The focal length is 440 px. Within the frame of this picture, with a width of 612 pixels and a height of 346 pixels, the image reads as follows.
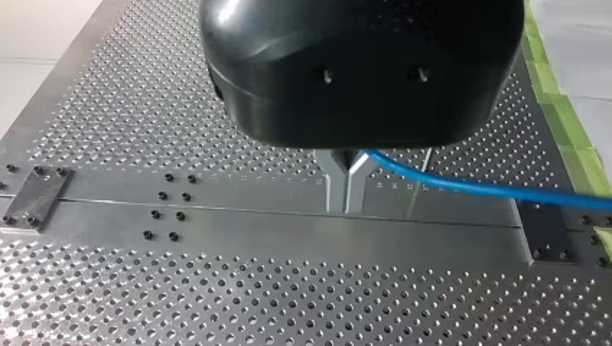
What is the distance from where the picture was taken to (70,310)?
0.461m

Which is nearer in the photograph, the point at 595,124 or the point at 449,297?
the point at 449,297

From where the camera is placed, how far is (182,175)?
58.3 cm

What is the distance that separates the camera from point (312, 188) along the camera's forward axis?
57.1cm

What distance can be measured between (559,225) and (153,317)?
478mm

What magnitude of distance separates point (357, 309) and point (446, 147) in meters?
0.282

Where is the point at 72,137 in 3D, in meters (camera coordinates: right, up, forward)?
(-0.338, 0.070, 0.625)

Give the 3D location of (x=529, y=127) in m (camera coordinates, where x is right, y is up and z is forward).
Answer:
(0.322, 0.087, 0.651)

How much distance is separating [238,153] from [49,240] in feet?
0.822

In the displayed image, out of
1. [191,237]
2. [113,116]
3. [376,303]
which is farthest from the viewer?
[113,116]

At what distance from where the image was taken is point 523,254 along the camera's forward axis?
512 mm

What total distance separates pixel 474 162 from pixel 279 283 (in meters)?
0.319

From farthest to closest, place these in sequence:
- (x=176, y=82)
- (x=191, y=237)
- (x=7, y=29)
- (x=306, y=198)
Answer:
(x=7, y=29), (x=176, y=82), (x=306, y=198), (x=191, y=237)

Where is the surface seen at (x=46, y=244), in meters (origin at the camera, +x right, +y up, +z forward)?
(-0.307, -0.067, 0.511)

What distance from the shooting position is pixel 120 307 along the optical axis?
0.463 meters

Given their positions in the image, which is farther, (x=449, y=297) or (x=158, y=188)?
(x=158, y=188)

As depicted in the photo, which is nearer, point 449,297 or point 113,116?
point 449,297

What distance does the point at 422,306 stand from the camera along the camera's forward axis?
0.469m

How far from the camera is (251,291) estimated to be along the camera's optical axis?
476 mm

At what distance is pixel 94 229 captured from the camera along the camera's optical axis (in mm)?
525

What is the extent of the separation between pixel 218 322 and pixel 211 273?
0.059m

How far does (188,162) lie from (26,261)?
8.64 inches

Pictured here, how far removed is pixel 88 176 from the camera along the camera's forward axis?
57.8 cm
